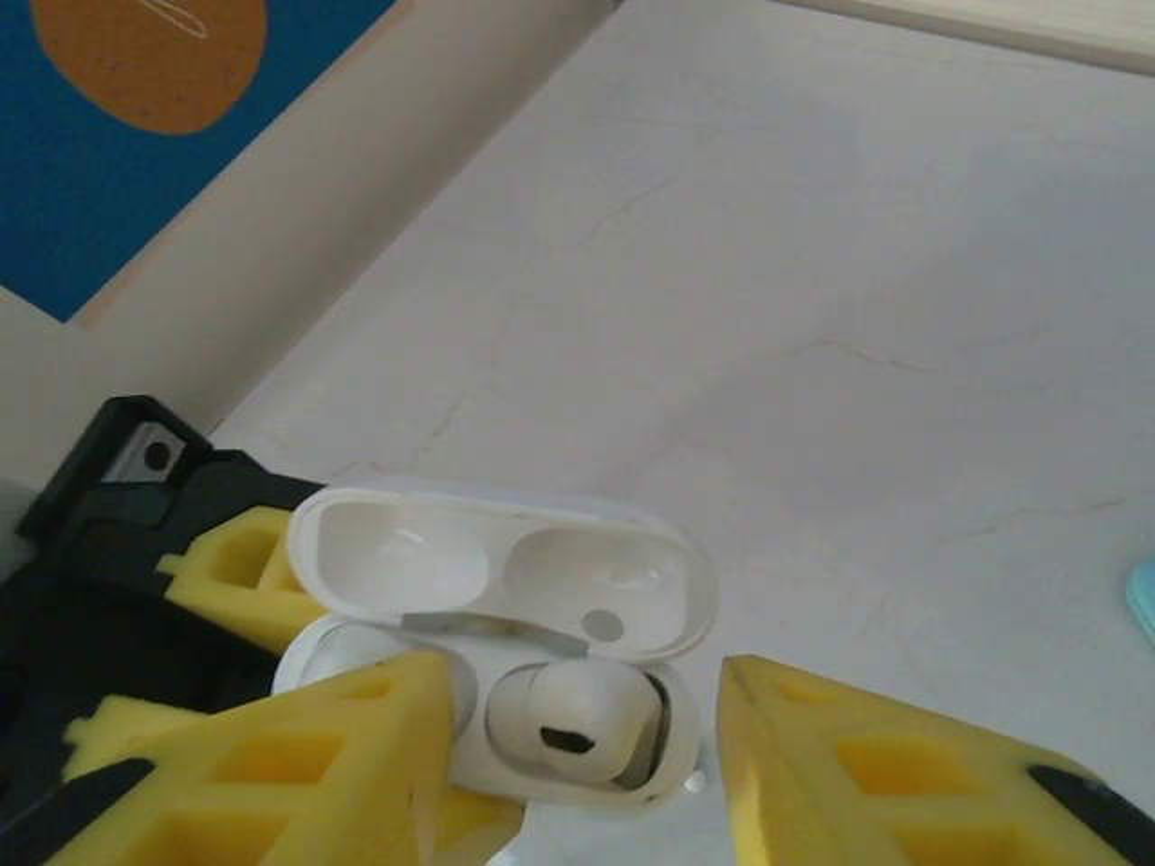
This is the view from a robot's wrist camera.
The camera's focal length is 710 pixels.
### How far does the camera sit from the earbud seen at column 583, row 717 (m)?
0.086 metres from the camera.

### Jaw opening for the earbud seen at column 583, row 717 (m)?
0.014 metres wide.

